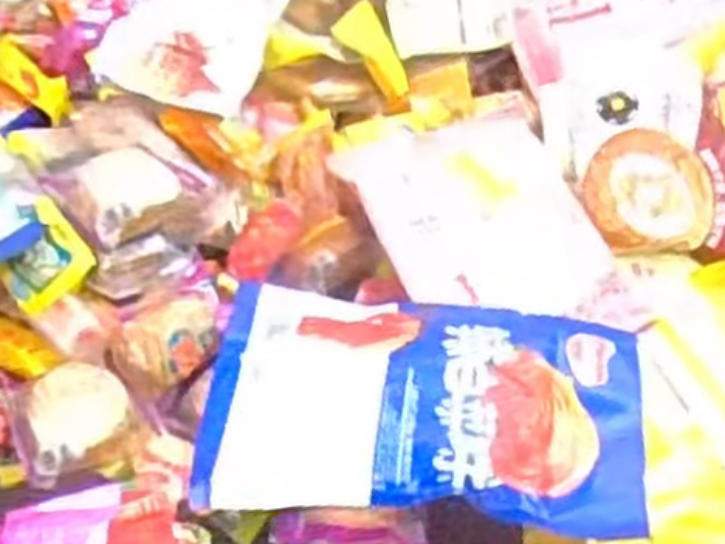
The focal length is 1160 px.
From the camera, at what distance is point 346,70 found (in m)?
0.620

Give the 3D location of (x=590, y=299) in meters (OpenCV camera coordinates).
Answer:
(0.104, 0.013, 0.534)

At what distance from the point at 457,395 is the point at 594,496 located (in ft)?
0.216

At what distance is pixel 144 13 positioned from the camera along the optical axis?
1.882 feet

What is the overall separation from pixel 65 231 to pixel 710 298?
303 millimetres

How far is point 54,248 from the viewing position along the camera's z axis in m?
0.482

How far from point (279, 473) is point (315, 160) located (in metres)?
0.171

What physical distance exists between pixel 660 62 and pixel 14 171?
32.6cm

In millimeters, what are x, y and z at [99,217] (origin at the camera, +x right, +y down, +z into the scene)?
(-112, -23, 490)

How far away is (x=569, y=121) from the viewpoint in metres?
0.592

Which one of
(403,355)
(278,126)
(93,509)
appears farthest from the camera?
(278,126)

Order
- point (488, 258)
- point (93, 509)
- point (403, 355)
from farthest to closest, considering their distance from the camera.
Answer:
point (488, 258) > point (403, 355) > point (93, 509)

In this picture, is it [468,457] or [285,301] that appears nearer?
[468,457]

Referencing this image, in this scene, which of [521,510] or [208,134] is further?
[208,134]

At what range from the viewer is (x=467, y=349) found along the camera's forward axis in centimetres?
48.6

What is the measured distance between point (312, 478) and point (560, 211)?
19.3 centimetres

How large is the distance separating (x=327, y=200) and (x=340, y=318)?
0.068 meters

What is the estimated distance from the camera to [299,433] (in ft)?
1.516

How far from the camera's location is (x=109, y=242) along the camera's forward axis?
490 millimetres

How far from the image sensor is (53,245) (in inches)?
19.00

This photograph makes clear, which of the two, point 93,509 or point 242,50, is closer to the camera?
point 93,509

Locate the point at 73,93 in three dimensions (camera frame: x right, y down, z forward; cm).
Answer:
(-15.7, -9.7, 62.5)

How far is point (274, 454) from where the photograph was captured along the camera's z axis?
1.498 ft
